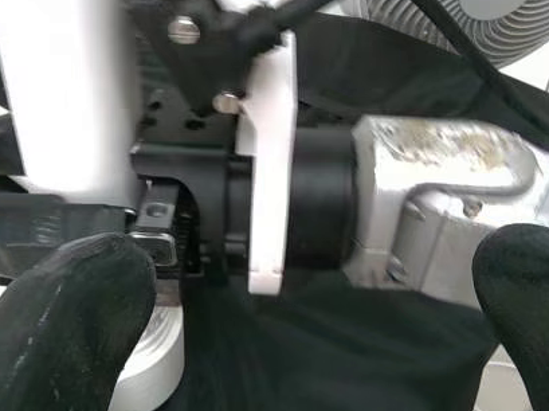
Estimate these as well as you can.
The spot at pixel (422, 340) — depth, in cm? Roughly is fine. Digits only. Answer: 28
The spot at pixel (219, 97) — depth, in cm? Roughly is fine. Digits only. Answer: 15
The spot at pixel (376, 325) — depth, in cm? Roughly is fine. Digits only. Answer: 29
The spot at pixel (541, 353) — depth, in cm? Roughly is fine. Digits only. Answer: 8
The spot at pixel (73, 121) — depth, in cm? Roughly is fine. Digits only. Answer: 16
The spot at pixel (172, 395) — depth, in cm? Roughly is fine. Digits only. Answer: 25
